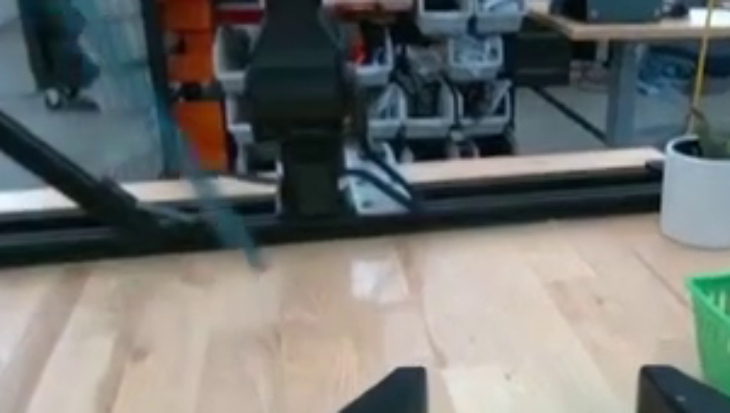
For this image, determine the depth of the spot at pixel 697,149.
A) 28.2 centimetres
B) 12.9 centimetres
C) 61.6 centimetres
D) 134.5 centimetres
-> C)
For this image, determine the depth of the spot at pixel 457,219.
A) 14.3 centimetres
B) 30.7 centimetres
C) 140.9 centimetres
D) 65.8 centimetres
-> D)
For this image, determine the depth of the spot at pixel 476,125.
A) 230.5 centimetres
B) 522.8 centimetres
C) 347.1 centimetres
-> A)
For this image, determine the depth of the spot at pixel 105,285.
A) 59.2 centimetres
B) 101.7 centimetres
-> A)
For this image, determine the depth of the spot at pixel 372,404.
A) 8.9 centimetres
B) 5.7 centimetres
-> A)
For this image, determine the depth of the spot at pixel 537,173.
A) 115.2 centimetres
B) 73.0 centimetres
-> B)
